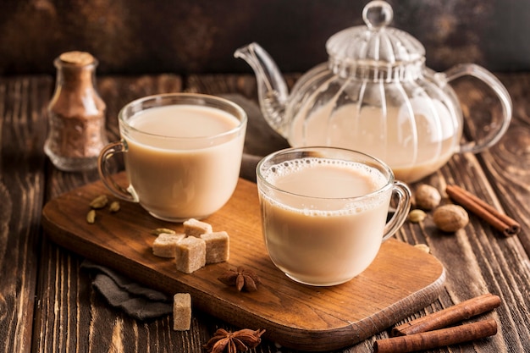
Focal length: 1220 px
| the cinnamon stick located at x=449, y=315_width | 0.4 inches. |
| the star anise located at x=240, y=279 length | 1.1 inches. |
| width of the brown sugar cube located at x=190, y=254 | 0.8 inches. |
